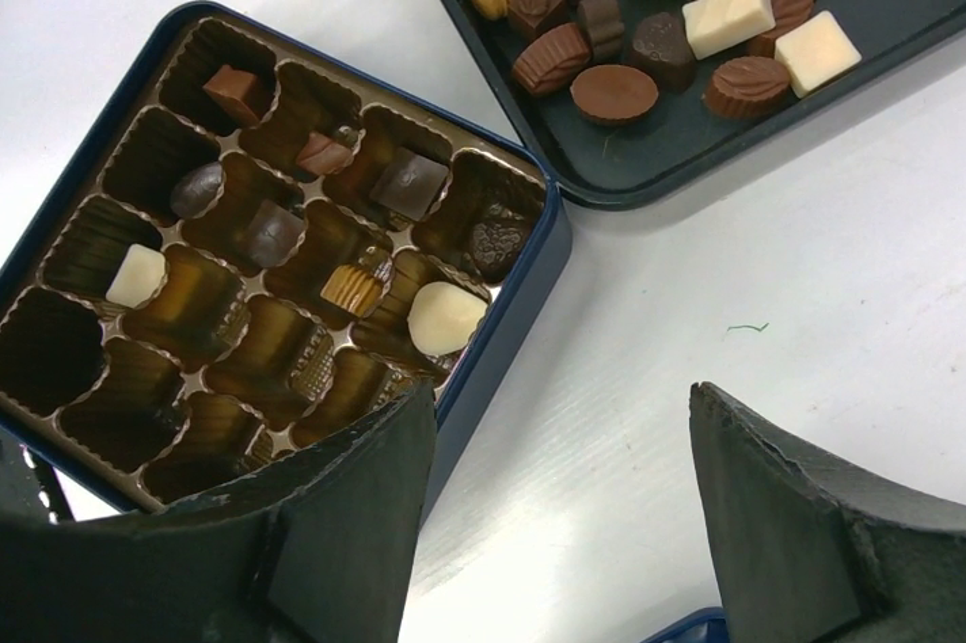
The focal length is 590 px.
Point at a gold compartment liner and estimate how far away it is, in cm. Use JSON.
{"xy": [187, 385], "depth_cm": 22.0}
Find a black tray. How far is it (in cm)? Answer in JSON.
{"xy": [623, 166], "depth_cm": 26.5}
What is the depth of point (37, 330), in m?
0.238
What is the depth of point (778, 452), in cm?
9.5
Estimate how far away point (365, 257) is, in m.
0.245
